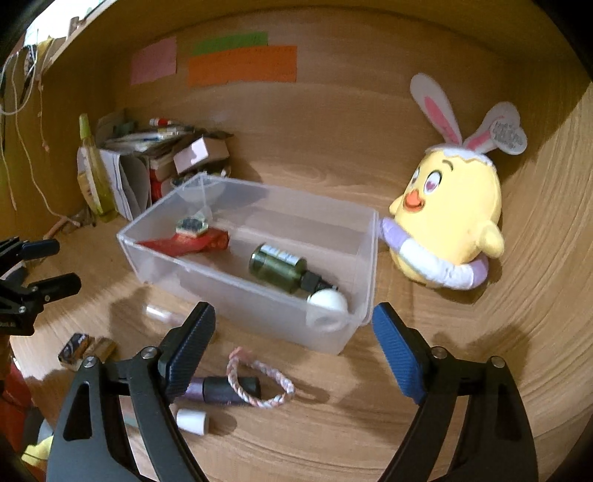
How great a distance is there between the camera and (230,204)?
32.3 centimetres

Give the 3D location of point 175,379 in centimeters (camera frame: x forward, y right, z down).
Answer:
(6.0, -3.9, 4.5)

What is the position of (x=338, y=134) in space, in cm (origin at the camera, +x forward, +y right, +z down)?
(31.3, 7.0, -17.0)

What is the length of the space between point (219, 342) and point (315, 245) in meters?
0.18

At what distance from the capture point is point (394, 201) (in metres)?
0.34

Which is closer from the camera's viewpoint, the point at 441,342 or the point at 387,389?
the point at 387,389

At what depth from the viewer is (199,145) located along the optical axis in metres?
0.32

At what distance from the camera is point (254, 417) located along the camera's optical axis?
14.8cm

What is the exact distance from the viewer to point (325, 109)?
0.29 meters

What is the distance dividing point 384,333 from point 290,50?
0.37 metres

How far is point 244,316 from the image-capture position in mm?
202

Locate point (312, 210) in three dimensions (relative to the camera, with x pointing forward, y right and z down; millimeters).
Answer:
(287, 27, -46)

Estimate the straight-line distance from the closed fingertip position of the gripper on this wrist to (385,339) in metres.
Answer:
0.06

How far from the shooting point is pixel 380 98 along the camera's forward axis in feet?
0.85

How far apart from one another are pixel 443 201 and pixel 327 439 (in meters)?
0.24

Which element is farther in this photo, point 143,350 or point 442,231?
point 442,231

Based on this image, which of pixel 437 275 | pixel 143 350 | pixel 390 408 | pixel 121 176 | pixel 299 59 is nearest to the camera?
pixel 143 350

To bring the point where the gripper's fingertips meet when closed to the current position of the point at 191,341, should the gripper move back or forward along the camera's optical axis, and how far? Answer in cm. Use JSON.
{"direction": "back", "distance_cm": 5.2}

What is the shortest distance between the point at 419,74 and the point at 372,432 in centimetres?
40.4

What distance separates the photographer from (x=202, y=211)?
33.2 centimetres

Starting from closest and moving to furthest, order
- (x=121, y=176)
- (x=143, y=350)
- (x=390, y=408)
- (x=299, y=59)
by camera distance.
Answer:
(x=143, y=350) → (x=390, y=408) → (x=299, y=59) → (x=121, y=176)

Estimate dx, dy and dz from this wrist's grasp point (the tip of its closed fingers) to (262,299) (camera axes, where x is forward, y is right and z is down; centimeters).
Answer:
(3.9, -2.3, 0.3)

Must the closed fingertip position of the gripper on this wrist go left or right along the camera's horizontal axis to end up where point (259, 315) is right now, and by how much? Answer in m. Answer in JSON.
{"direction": "left", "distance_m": 0.029}

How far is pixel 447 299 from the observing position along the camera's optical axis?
9.74 inches

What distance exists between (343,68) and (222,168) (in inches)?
10.05

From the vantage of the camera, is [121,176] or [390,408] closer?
[390,408]

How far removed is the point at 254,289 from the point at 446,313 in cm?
23.7
